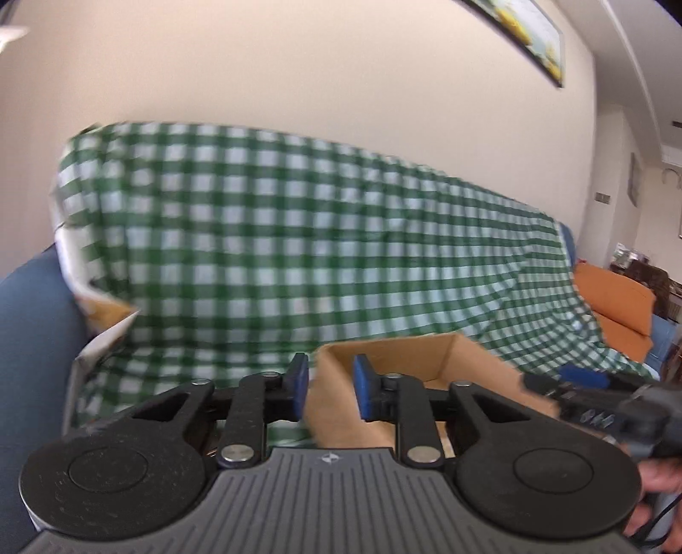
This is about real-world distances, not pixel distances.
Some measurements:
the spot at column 475, row 433 → the spot at column 455, row 363 length	536 millimeters
more distant of the spot at column 521, row 251 / the spot at column 254, row 337	The spot at column 521, row 251
camera-to-spot at column 434, row 211 distance	803 millimeters
Distance (the spot at column 261, row 422, the spot at column 434, row 211)	820 millimeters
the spot at column 596, row 249 z-depth	2271 millimeters
greater camera distance (the spot at column 455, row 363, the spot at column 261, row 422)	The spot at column 455, row 363
sensor-to-spot at column 475, row 433 distance	68 millimeters
